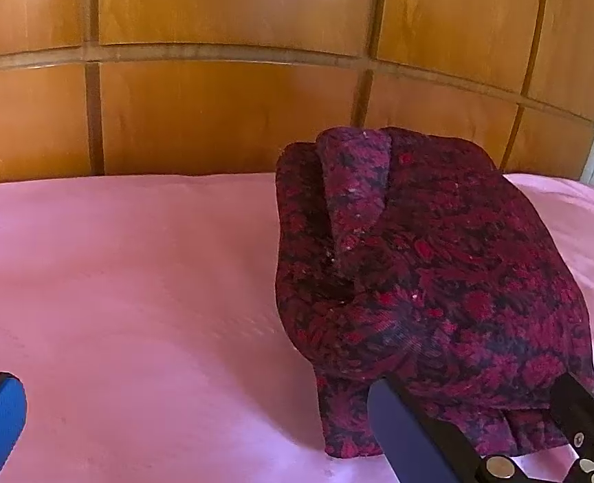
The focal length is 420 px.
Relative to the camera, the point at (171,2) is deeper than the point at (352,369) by 25 cm.
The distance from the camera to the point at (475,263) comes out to 21 cm.
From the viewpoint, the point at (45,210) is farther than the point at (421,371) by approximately 21 cm.
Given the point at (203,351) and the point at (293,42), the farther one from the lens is the point at (293,42).
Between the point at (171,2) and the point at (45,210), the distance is 29 cm.
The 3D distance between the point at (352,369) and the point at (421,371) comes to 3 cm.
